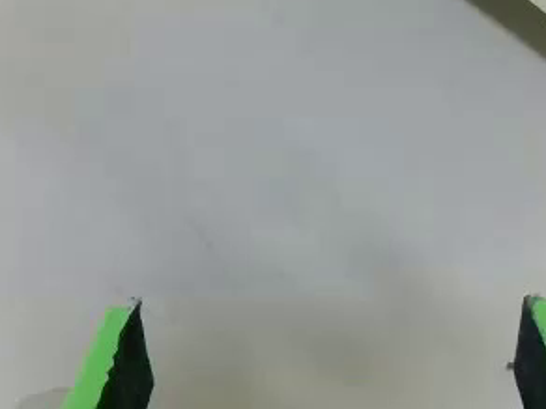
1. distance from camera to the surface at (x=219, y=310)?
0.25 m.
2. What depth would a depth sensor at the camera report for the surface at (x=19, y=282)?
0.24 m.
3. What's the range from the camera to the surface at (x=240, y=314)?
0.25 m.
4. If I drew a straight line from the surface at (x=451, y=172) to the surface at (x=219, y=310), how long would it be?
0.10 m.
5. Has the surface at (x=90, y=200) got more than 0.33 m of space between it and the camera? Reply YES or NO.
NO.
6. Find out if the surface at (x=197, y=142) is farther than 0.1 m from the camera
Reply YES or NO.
YES.
